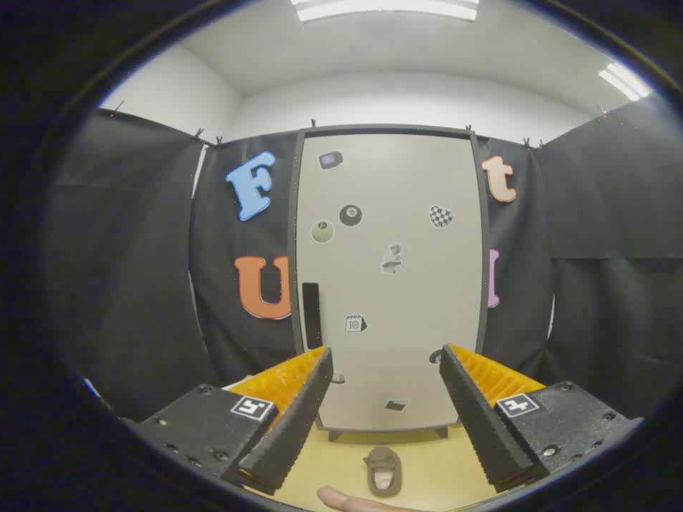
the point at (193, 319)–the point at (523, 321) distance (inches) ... 66
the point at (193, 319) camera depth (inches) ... 37
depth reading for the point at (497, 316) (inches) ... 36
